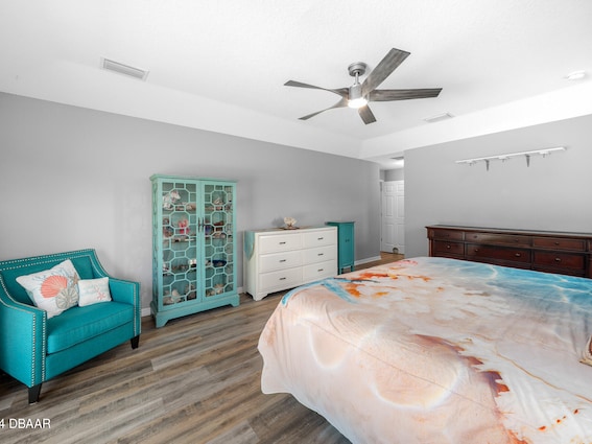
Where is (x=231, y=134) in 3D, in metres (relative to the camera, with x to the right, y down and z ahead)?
(-0.97, -1.32, 3.88)

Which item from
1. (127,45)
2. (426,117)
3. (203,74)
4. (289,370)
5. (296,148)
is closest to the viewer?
(289,370)

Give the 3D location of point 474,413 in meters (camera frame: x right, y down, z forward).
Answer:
(0.60, 0.64, 0.86)

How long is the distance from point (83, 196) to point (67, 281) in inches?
40.7

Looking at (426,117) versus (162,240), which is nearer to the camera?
(162,240)

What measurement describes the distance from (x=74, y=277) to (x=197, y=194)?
1434 mm

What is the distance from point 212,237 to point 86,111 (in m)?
1.96

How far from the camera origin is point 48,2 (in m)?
1.70

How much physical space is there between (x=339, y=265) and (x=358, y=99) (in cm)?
334

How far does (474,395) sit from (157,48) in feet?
9.97

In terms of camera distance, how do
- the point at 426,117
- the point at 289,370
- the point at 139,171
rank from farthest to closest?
1. the point at 426,117
2. the point at 139,171
3. the point at 289,370

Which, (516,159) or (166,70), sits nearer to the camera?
(166,70)

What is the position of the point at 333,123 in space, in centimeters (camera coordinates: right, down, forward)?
(61, -159, 416)

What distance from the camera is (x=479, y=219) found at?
4063 millimetres

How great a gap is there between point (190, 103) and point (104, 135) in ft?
3.36

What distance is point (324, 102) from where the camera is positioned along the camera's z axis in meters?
3.33

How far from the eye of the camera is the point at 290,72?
259 cm

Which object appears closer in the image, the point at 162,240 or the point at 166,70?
the point at 166,70

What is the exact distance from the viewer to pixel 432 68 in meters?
2.51

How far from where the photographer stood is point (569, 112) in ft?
10.4

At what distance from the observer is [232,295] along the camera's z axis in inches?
139

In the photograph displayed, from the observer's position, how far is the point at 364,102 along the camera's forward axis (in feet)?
7.64

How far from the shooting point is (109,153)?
3021mm
